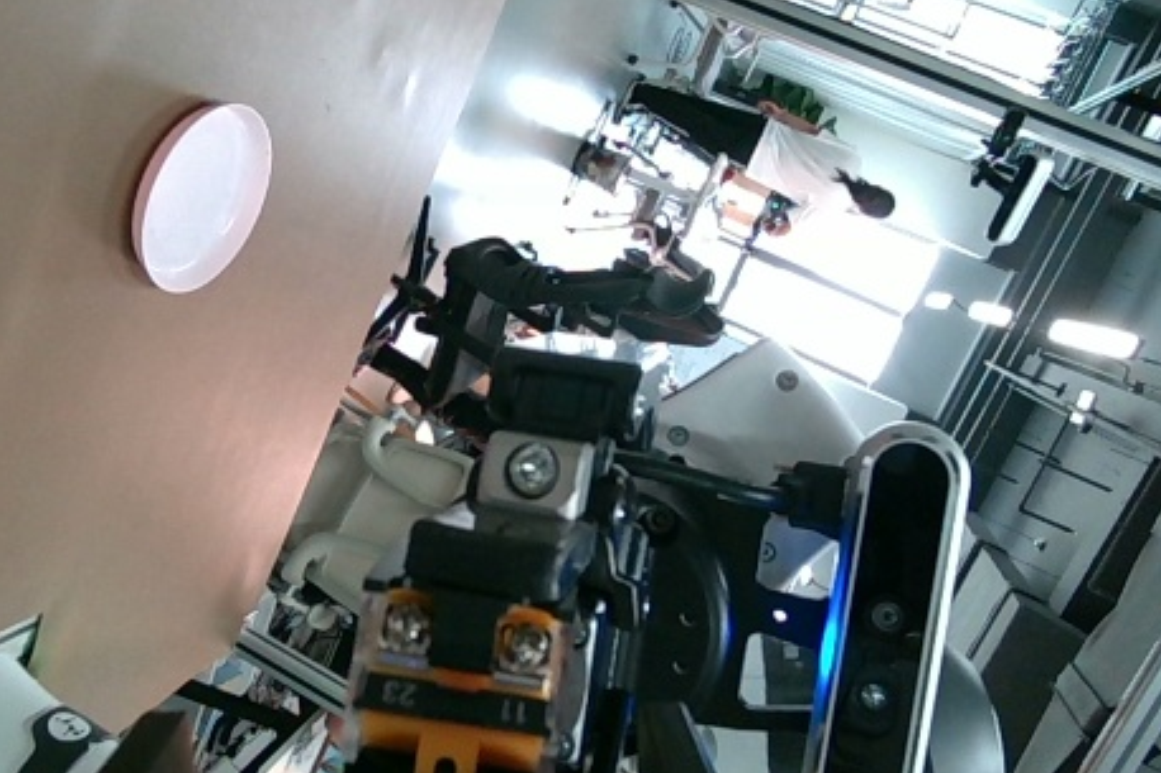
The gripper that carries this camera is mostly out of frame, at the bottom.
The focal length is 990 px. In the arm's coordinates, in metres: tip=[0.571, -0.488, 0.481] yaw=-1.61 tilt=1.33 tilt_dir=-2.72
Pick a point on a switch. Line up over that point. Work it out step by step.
Switch: at (462, 731)
Going straight down, the gripper lands at: (420, 742)
Gap right in the image: about 0.003 m
Gap up in the image: about 0.023 m
Image right, in the arm's axes = (cos(yaw), sin(yaw)) = (cos(-1.61), sin(-1.61)) = (-0.039, -0.999)
Image up, in the arm's axes = (-sin(yaw), cos(yaw)) = (0.999, -0.039)
Move = gap right * image right + gap up * image up = 0.003 * (-0.039, -0.999) + 0.023 * (0.999, -0.039) = (0.023, -0.004) m
Target = tip + move = (0.571, -0.488) + (0.023, -0.004) = (0.594, -0.492) m
Distance to move = sqrt(0.023^2 + (-0.004)^2) = 0.023 m
Already lined up (within 0.02 m)? 0.023 >= 0.02, so no
